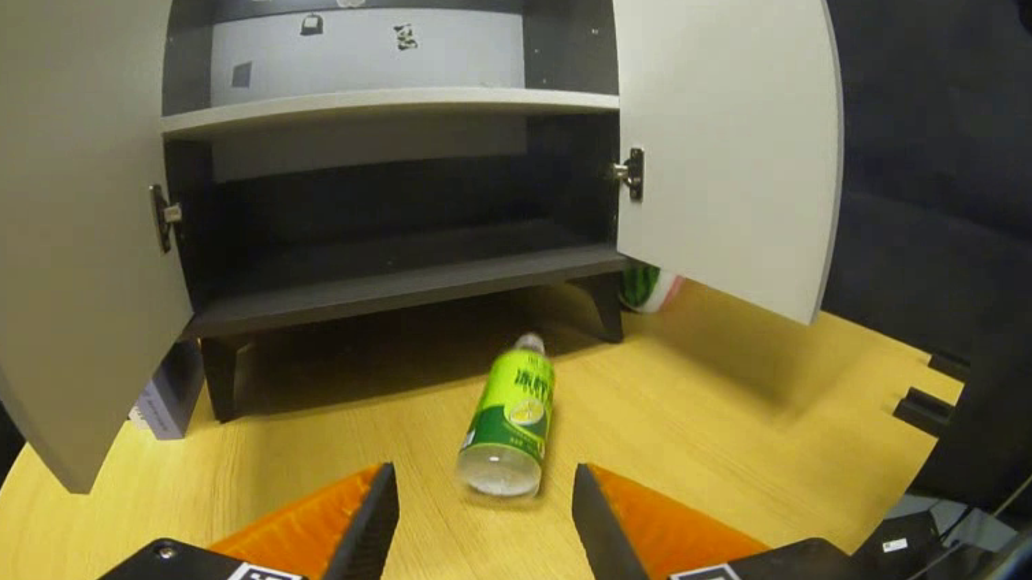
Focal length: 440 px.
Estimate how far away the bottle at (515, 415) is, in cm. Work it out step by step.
True size ≈ 5.8 cm
Edge pixels: (475, 409), (552, 421)
Size in the image = √((552 - 475)² + (421 - 409)²) = 78 px
Depth = focal length · true size / size in the image = 440 · 5.8 / 78 = 32.7 cm
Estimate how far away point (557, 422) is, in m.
0.38
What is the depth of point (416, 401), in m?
0.41
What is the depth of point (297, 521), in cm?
9.6
